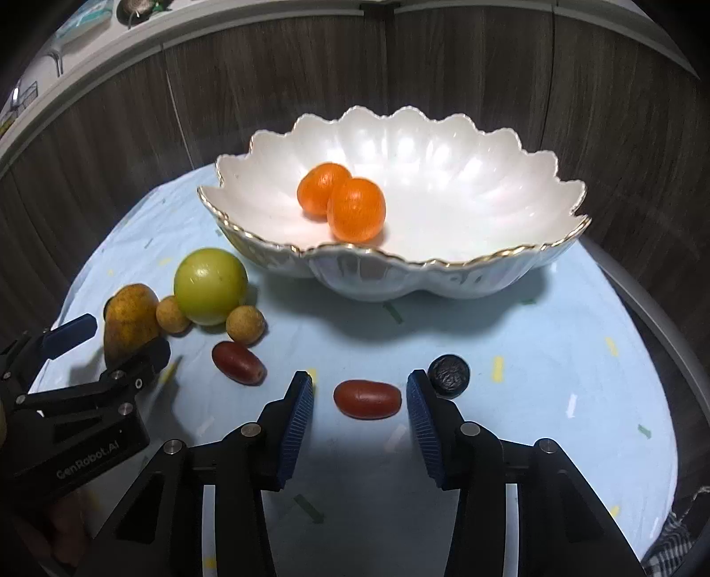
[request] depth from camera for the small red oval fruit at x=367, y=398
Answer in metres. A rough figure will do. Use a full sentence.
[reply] The camera is separated from the small red oval fruit at x=367, y=398 by 0.11 metres.
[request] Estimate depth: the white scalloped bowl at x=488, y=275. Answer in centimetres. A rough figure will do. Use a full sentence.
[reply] The white scalloped bowl at x=488, y=275 sits 10 centimetres from the camera.
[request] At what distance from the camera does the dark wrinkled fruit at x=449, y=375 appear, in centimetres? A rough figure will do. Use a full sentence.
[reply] The range from the camera to the dark wrinkled fruit at x=449, y=375 is 12 centimetres.
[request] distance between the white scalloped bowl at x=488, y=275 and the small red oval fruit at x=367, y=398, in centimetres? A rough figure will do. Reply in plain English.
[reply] Straight-line distance, the white scalloped bowl at x=488, y=275 to the small red oval fruit at x=367, y=398: 7 centimetres.
